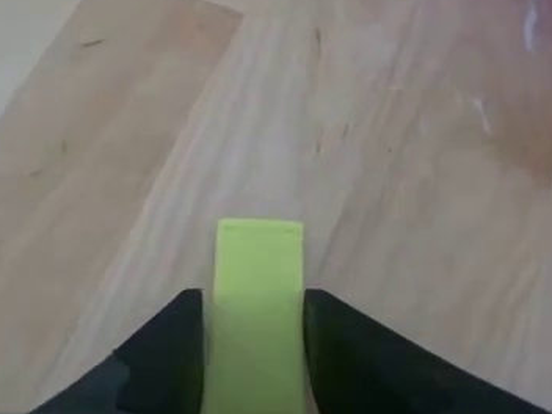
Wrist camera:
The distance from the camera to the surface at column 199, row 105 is 13.7 cm.
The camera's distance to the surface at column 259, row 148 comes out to 13.3 cm.
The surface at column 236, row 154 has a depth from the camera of 13.1 cm.
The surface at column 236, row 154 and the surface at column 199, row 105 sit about 1.8 cm from each other.
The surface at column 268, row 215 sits 12.4 cm from the camera.
